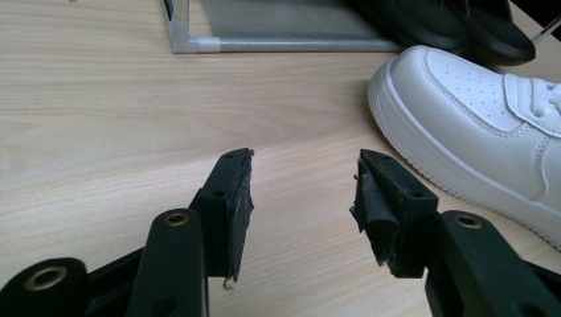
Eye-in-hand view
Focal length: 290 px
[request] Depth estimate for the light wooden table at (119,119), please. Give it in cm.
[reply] That's 17.3 cm.
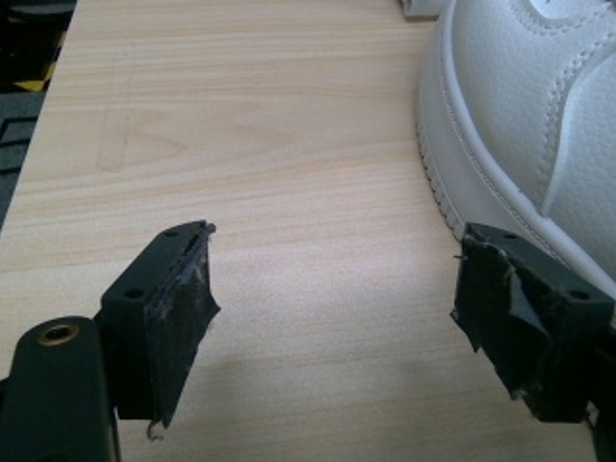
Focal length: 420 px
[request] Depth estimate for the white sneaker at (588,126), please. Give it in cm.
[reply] That's 10.0 cm.
